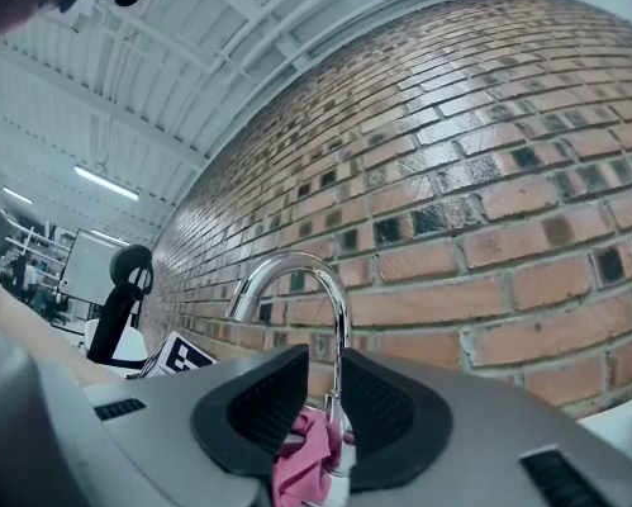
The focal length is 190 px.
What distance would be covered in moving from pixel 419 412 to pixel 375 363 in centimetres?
3.7

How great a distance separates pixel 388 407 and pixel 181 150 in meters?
2.75

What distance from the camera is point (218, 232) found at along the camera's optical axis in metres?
0.80

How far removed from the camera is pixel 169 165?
2.15 metres

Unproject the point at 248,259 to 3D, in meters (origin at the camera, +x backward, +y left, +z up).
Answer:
(-0.554, 0.199, -0.017)

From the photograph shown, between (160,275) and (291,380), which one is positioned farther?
(160,275)

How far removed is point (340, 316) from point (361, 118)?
0.50 meters

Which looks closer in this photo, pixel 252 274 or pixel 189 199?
pixel 252 274

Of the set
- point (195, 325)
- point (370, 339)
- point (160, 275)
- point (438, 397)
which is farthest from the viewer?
point (160, 275)

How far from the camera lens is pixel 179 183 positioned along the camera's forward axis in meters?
2.48

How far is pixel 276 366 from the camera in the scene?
82 millimetres

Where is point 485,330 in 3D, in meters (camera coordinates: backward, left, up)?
(-0.171, -0.202, -0.093)

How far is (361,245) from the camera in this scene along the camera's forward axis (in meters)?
0.33

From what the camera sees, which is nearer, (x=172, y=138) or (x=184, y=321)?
(x=184, y=321)

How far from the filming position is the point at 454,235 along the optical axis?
0.23 m

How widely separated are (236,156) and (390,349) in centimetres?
128.1

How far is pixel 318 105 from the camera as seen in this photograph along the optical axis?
62.5 cm

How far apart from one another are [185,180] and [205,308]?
2.67 meters

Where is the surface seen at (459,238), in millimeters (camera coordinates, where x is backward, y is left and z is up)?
(-224, -198, 20)

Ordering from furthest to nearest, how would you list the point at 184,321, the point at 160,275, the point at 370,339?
the point at 160,275 > the point at 184,321 > the point at 370,339

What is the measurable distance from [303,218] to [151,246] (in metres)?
5.45

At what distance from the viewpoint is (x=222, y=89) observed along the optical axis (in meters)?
1.36

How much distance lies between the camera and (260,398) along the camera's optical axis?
0.07m
